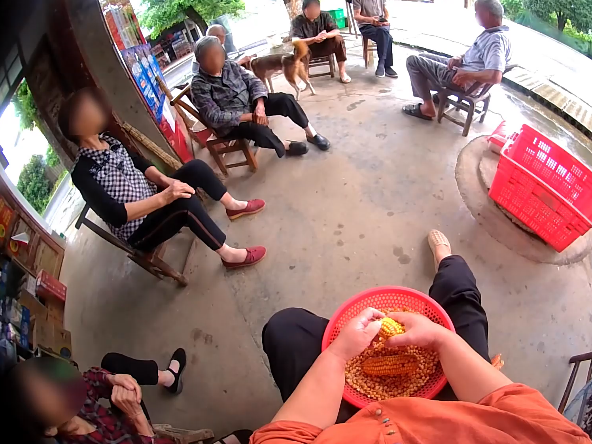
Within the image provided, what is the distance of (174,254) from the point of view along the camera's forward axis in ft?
4.37

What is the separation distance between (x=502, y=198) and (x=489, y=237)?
8.90 inches

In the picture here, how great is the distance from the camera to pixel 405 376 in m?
0.44

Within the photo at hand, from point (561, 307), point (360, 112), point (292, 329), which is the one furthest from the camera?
point (360, 112)

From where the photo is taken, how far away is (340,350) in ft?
1.38

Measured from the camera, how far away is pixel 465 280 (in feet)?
1.60

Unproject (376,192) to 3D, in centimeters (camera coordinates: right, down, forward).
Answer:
(43.1, -15.7, 125.4)

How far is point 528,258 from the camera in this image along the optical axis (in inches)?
30.71

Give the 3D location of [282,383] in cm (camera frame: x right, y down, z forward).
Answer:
(-4.6, 35.6, 45.6)

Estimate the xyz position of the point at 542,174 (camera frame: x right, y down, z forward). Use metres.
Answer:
(1.420, -0.277, 0.849)

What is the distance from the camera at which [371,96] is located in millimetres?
1990

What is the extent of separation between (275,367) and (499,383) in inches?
18.45

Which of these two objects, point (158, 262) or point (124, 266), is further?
point (124, 266)

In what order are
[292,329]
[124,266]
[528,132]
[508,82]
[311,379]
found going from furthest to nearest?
[508,82]
[124,266]
[528,132]
[292,329]
[311,379]

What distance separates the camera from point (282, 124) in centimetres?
186.4

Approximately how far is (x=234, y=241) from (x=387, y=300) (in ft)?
3.05

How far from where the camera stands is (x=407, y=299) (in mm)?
551

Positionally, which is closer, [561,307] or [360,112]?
[561,307]

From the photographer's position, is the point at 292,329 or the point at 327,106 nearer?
the point at 292,329

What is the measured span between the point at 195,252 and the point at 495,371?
1.39 metres

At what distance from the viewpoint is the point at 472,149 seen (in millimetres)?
1258

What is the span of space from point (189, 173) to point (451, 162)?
150.4 centimetres

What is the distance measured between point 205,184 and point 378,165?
982 millimetres
